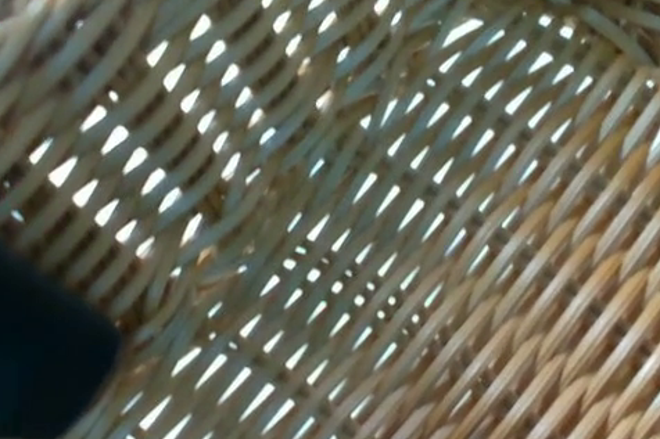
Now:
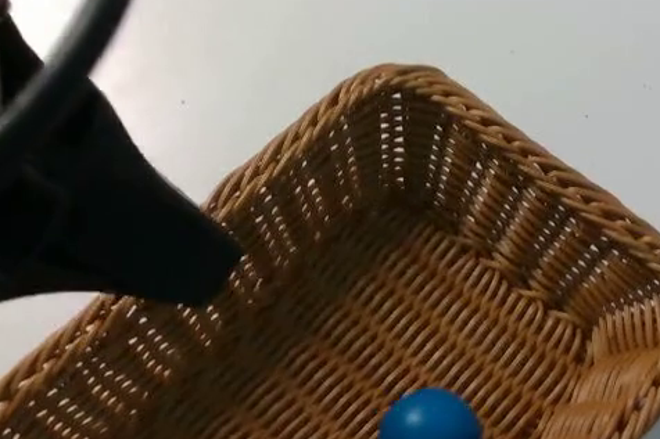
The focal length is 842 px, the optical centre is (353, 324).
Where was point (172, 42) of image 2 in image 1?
out of view
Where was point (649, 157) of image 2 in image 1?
out of view
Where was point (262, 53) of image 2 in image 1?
out of view
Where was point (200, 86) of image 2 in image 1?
out of view
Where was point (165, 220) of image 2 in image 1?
moved
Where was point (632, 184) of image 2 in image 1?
out of view
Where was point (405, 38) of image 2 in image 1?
out of view
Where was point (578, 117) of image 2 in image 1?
out of view
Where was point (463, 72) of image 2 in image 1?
out of view
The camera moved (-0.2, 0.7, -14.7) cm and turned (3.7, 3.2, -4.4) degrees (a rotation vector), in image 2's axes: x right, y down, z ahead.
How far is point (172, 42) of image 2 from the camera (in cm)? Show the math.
In image 1: out of view, so can't triangulate
Estimated depth ≈ 48.1 cm
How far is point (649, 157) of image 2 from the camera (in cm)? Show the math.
In image 1: out of view, so can't triangulate
Estimated depth ≈ 45.3 cm
